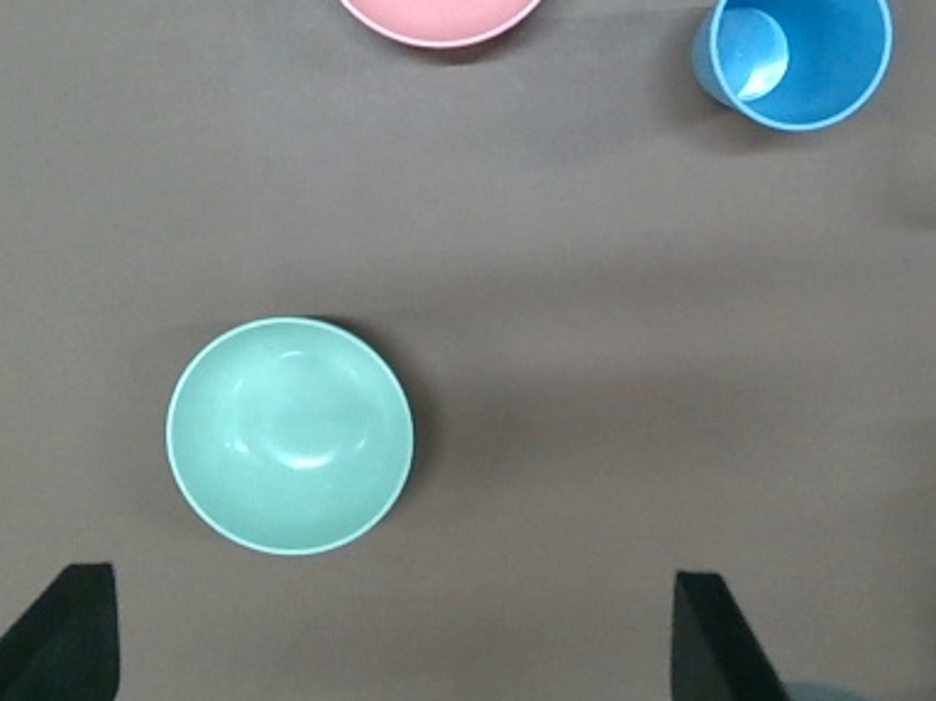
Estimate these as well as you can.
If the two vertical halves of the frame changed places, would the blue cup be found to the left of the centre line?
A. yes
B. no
A
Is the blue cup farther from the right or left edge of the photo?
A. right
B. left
B
